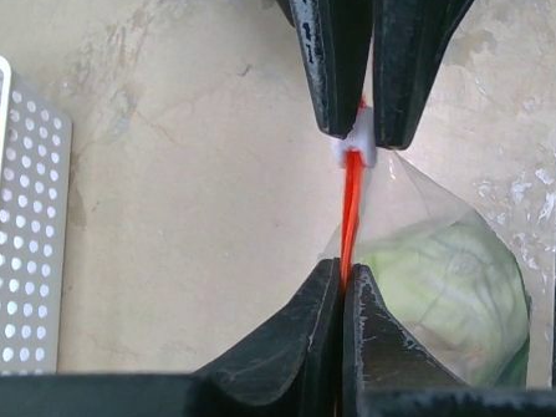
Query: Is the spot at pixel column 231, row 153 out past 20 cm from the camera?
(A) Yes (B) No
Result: (A) Yes
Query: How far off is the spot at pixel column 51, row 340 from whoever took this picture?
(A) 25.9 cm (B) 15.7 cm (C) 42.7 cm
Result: (C) 42.7 cm
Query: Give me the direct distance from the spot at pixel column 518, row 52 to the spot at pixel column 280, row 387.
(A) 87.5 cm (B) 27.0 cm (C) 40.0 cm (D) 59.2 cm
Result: (C) 40.0 cm
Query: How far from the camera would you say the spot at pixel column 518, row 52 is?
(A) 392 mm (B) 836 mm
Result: (A) 392 mm
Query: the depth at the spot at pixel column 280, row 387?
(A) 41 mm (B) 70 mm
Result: (B) 70 mm
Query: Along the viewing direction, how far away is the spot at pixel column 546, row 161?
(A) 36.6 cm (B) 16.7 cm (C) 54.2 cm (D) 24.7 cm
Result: (A) 36.6 cm
